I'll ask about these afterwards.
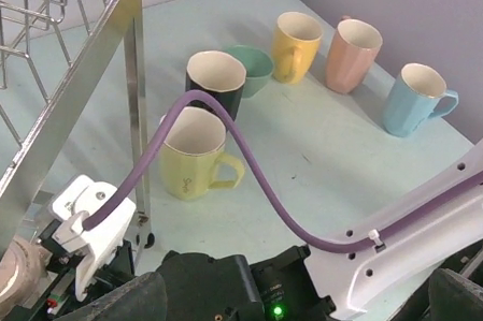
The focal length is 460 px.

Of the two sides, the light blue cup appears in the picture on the right.
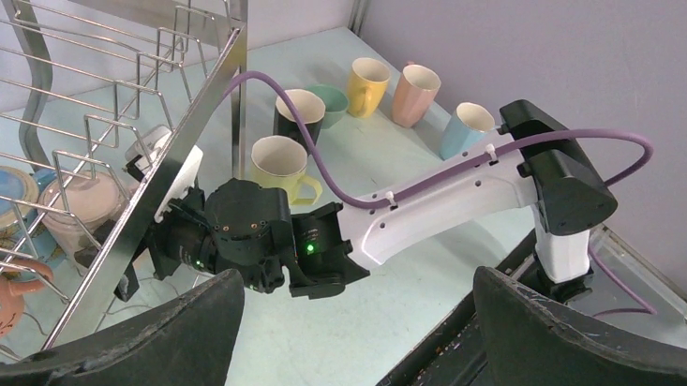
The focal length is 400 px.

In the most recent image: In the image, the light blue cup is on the right.
